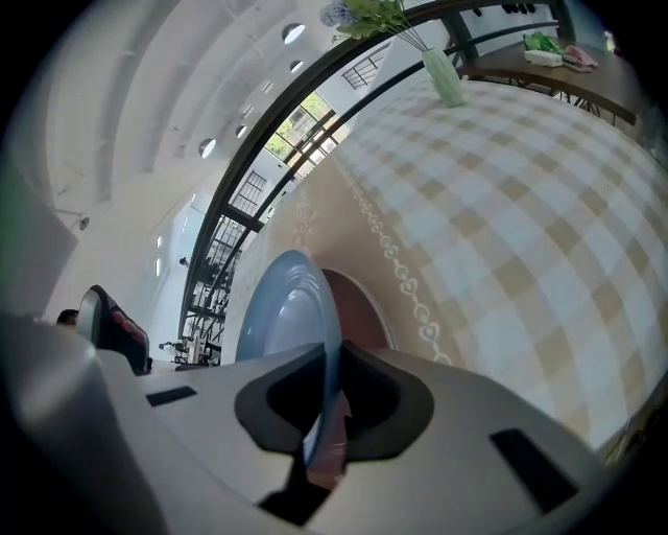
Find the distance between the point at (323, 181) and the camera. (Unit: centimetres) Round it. 43 centimetres
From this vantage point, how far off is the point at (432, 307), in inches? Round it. 5 inches
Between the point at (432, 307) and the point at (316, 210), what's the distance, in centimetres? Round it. 33 centimetres
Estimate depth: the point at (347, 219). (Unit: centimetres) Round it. 28 centimetres
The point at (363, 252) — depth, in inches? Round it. 9 inches
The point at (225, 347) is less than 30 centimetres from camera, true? nope
